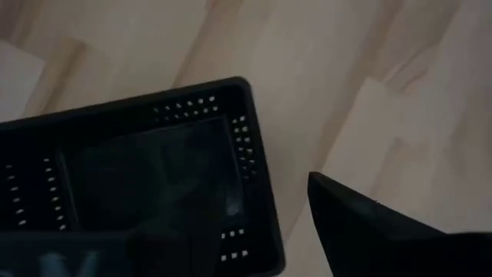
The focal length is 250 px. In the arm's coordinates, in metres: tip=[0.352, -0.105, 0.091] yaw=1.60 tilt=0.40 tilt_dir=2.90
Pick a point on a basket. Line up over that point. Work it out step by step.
Basket: pixel (154, 177)
Where the gripper would land: (250, 169)
Offset right in the image ≈ -0.072 m
Offset up in the image ≈ -0.005 m
Image right, in the arm's axes = (cos(yaw), sin(yaw)) = (cos(1.60), sin(1.60)) = (-0.029, 1.000)
Image up, in the arm's axes = (-sin(yaw), cos(yaw)) = (-1.000, -0.029)
Move = offset right × image right + offset up × image up = -0.072 × (-0.029, 1.000) + (-0.005) × (-1.000, -0.029) = (0.007, -0.072) m
New position = tip + move = (0.352, -0.105) + (0.007, -0.072) = (0.359, -0.177) m
Length of the move = √(0.007² + (-0.072)²) = 0.072 m
Lined up before the move (within 0.02 m)? 0.072 ≥ 0.02, so no
